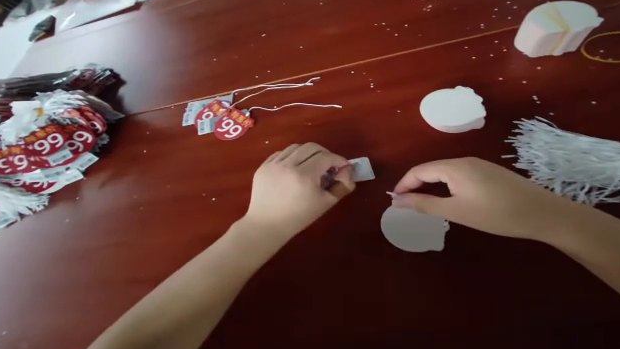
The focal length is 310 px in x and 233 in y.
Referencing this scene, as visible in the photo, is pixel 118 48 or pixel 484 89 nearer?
pixel 484 89

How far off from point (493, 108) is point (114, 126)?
674 millimetres

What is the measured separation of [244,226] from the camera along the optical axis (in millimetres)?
342

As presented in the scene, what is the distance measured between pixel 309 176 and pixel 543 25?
0.366 metres

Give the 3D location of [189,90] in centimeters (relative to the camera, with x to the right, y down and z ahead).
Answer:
(-23.7, -21.6, 58.2)

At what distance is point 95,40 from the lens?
0.838m

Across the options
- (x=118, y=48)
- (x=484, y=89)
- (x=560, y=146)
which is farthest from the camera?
(x=118, y=48)

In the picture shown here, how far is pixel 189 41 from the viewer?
0.654 m

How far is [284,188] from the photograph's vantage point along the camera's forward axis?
0.325m

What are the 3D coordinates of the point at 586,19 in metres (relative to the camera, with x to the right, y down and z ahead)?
(0.317, -0.231, 0.310)

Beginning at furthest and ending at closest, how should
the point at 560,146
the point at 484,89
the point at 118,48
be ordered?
1. the point at 118,48
2. the point at 484,89
3. the point at 560,146

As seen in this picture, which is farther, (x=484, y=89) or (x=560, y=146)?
(x=484, y=89)

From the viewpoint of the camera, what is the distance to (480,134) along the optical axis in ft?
1.217

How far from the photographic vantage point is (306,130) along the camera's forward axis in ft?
1.475

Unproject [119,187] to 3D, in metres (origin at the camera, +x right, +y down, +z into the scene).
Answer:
(-0.318, 0.024, 0.549)

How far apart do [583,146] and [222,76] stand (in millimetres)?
554

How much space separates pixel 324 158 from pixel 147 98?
48.0cm

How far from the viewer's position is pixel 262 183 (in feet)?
1.157

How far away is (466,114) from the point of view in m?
0.360

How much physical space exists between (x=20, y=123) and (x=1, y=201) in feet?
0.637

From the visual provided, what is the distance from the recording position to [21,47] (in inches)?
40.12

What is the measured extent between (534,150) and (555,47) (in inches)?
7.24
